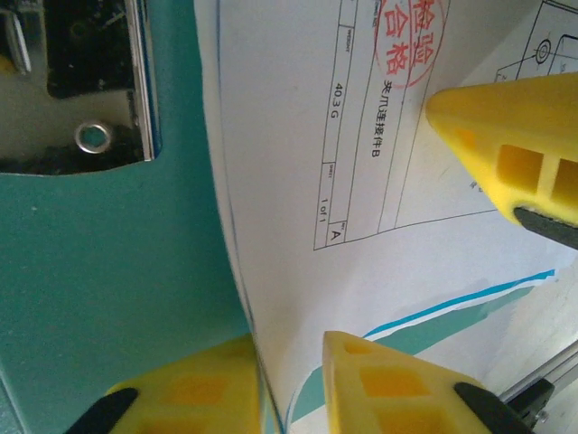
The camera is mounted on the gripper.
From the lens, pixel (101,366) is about 0.083 meters away.
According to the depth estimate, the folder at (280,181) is 0.087 meters from the camera.
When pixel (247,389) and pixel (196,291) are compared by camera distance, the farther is pixel (196,291).
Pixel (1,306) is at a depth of 0.067 meters.
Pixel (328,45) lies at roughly 0.077 meters from the camera.
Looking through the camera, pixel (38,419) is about 0.081 meters away.
